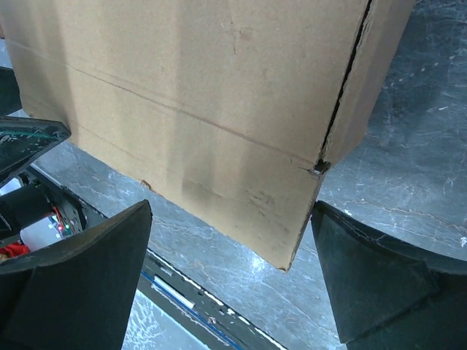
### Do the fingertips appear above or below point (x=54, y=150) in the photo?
below

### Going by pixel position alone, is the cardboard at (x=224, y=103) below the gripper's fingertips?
no

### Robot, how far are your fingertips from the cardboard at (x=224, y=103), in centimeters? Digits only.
5.7

